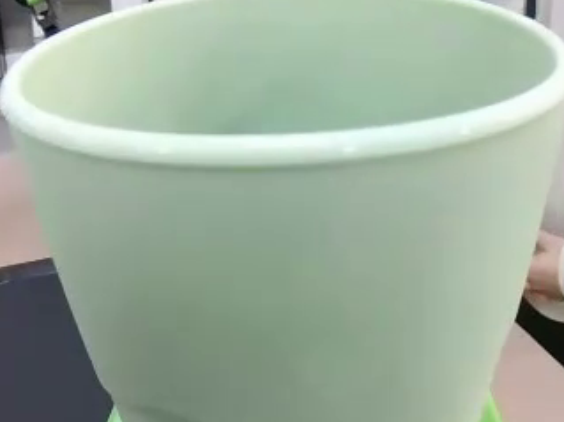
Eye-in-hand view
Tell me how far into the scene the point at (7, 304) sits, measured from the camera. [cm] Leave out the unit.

64.2

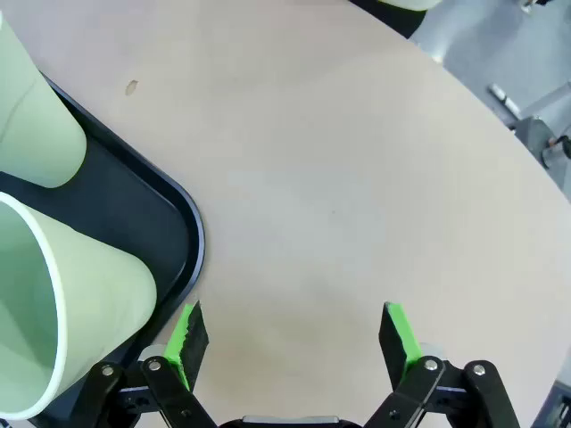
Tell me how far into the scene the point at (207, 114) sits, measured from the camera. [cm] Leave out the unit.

26.3

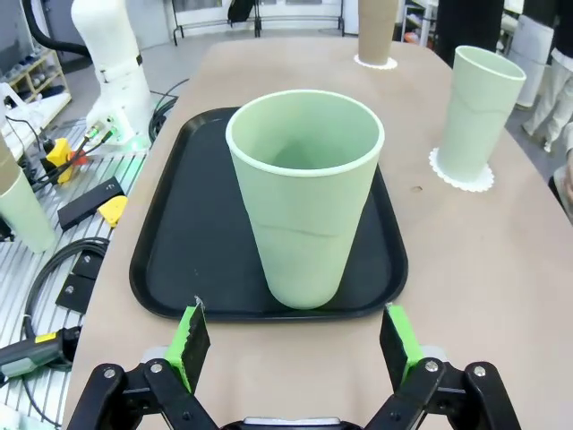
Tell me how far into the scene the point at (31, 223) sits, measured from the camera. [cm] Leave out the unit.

45.9

